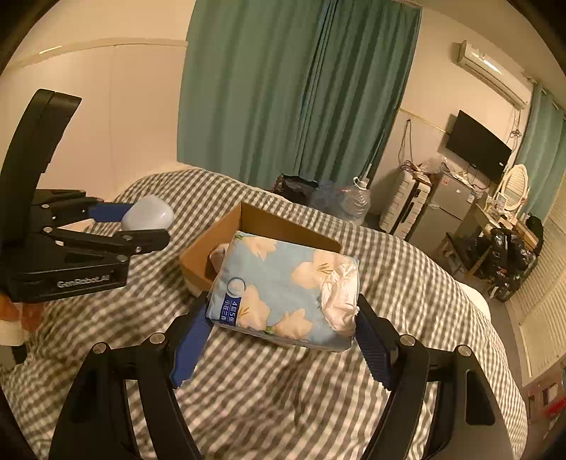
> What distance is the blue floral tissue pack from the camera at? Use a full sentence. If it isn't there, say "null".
The distance from the camera to the blue floral tissue pack is 10.0 centimeters.
